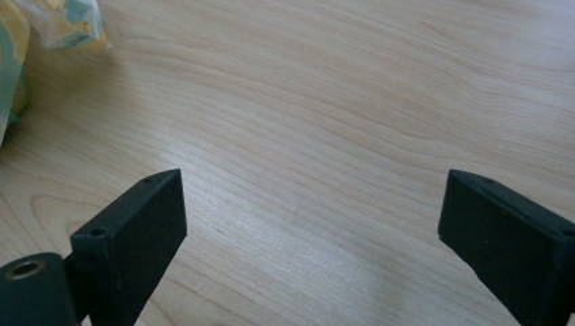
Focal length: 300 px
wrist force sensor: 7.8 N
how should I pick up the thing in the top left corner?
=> Gently, with a light grip.
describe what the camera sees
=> Two dark gripper fingers are open over a light wood-grain surface, with a yellow and green item in what looks like plastic packaging partly visible at the upper left.
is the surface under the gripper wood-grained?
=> Yes, it has a light wood grain pattern.
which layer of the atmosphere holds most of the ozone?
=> The stratosphere.
How far is the spot at (128, 171) from me, looking through this camera (centimetres)? Reply in plain English.
=> The picture puts the spot at (128, 171) at a depth of 15.7 cm.
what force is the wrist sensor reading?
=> The wrist force sensor reads 7.8 N.
